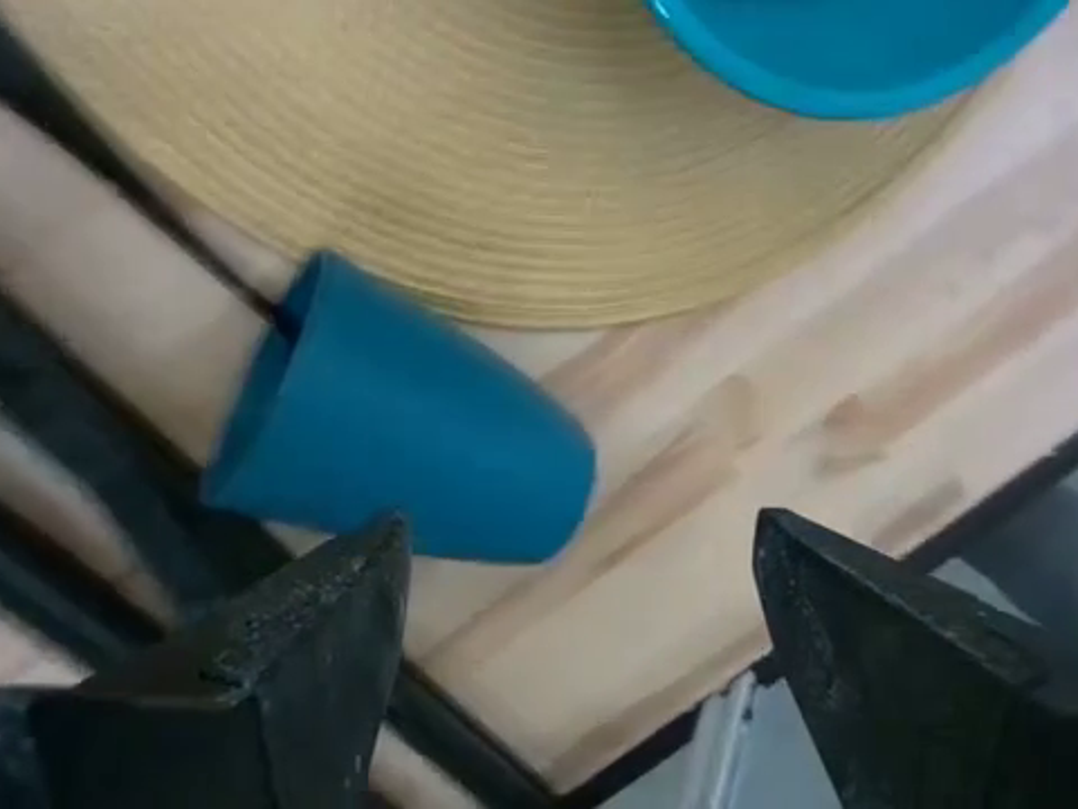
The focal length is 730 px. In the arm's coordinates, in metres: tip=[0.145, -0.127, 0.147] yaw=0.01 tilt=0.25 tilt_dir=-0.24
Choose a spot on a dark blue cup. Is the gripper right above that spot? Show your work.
Dark blue cup: at (389, 419)
Spot straight below the gripper: (454, 318)
Error right in the image: about -0.023 m
Error up in the image: about -0.016 m
Image right, in the arm's axes = (cos(yaw), sin(yaw)) = (cos(0.01), sin(0.01)) = (1.000, 0.010)
Image up, in the arm's axes = (-sin(yaw), cos(yaw)) = (-0.010, 1.000)
Move = error right * image right + error up * image up = -0.023 * (1.000, 0.010) + (-0.016) * (-0.010, 1.000) = (-0.023, -0.016) m
Target = tip + move = (0.145, -0.127) + (-0.023, -0.016) = (0.122, -0.143) m
Distance to move = sqrt((-0.023)^2 + (-0.016)^2) = 0.028 m
Lined up (within 0.02 m)? 0.028 >= 0.02, so no
